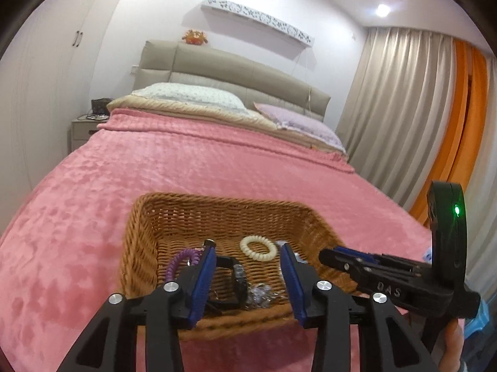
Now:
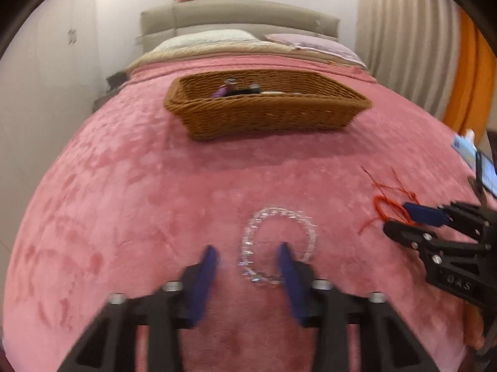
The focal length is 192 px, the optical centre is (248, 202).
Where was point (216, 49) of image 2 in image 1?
[202, 112]
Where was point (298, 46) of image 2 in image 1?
[284, 126]
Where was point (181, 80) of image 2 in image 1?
[146, 203]
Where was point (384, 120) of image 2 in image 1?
hidden
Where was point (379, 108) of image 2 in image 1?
[360, 229]
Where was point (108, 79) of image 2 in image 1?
[92, 101]
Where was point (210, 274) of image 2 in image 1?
on the gripper
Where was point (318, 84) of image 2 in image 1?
[309, 225]
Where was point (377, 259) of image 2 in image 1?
out of view
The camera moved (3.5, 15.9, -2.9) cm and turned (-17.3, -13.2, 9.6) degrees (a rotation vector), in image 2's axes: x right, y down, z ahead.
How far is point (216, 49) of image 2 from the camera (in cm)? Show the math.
In image 1: (202, 112)
Lens distortion: too large to triangulate
Estimated depth ≈ 83.1 cm
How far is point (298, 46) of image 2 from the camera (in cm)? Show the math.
In image 1: (284, 126)
Lens distortion: too large to triangulate
Estimated depth ≈ 90.2 cm
